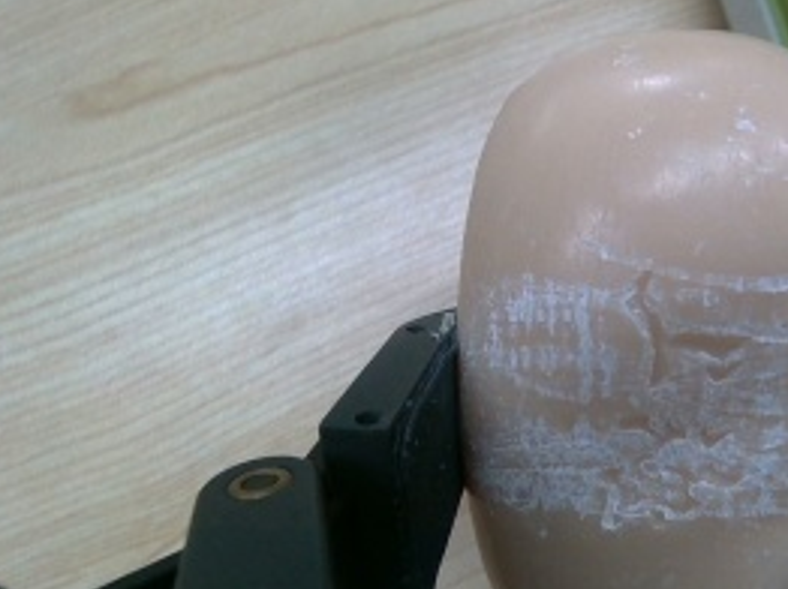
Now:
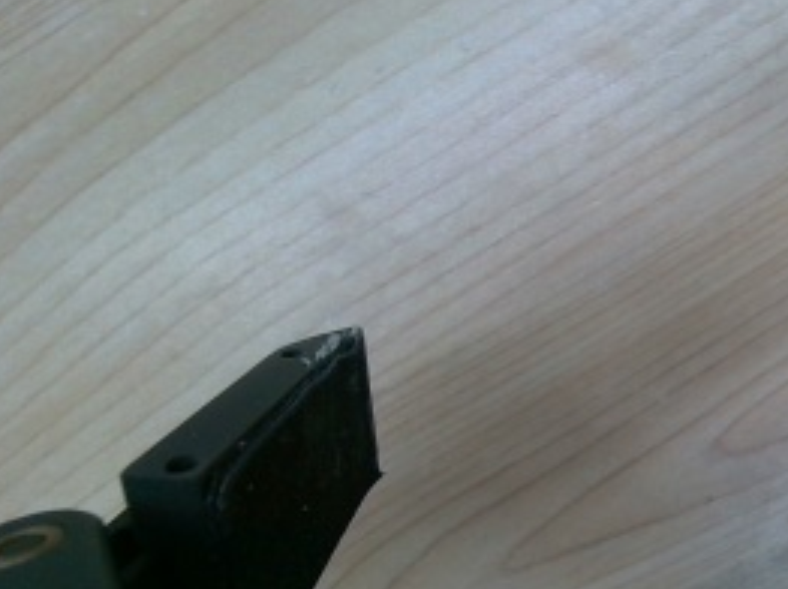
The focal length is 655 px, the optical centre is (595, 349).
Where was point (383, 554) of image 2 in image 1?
out of view
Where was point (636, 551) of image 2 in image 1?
out of view
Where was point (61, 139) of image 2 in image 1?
hidden
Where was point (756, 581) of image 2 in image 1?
out of view
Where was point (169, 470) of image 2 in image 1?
on the gripper
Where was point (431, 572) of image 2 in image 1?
out of view
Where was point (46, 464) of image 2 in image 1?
out of view
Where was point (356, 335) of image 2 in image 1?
on the gripper
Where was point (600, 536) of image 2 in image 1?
out of view
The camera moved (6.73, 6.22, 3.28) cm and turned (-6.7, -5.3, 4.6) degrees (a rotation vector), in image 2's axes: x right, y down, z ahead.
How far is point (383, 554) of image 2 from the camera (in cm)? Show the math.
Match in image 1: out of view, so can't triangulate
Estimated depth ≈ 13.6 cm
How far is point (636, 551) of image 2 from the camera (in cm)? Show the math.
Match in image 1: out of view, so can't triangulate
Estimated depth ≈ 13.6 cm
